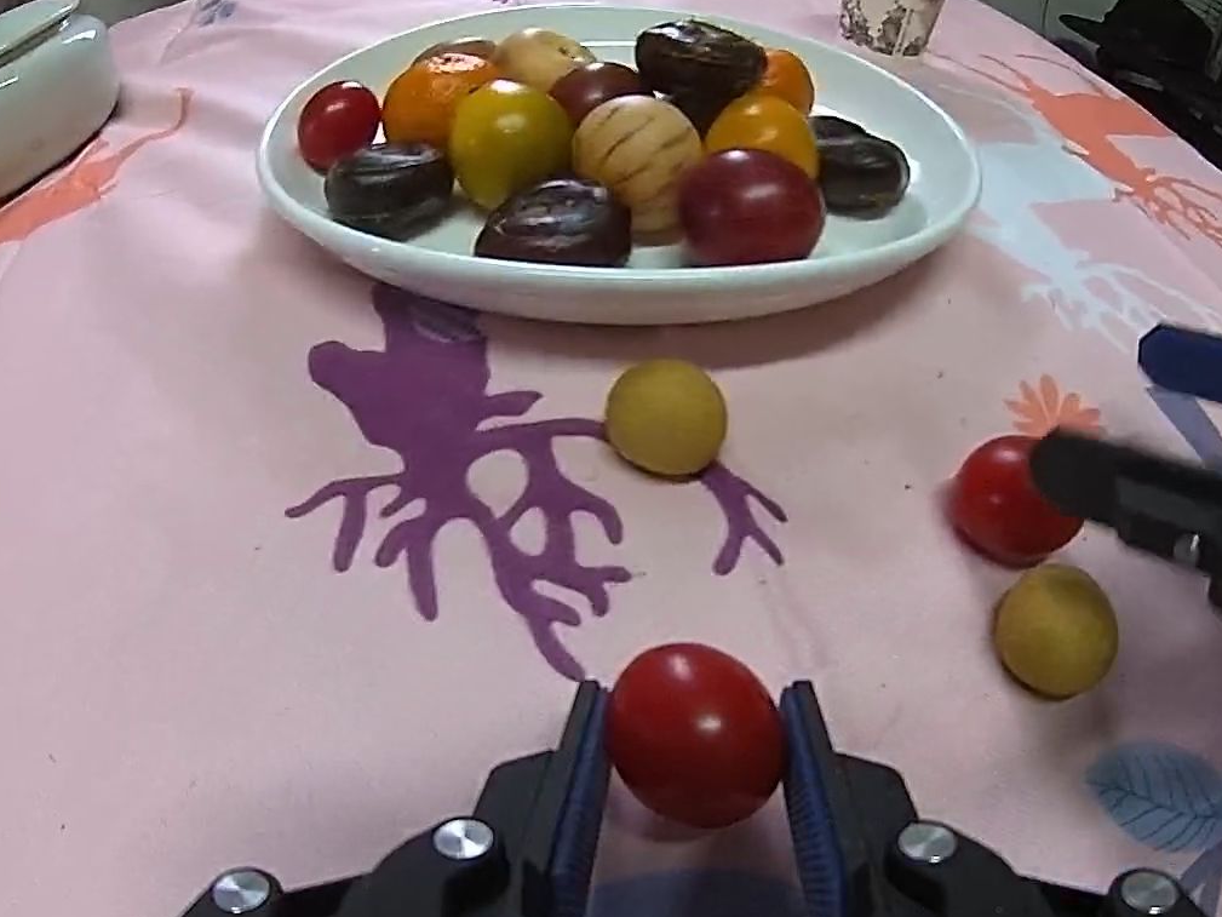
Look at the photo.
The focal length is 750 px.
### Suppose the robot picks up the loose tomato at column 1014, row 500, then the red tomato at column 693, row 755. Which way does its hand move between the picks, left or right?
Left.

### If a person looks straight into the lens, is the loose tomato at column 1014, row 500 on their right side relative to the red tomato at column 693, row 755?
No.

### With only the camera's flash as light, would the red tomato at column 693, row 755 receive less flash light than the loose tomato at column 1014, row 500?
No.

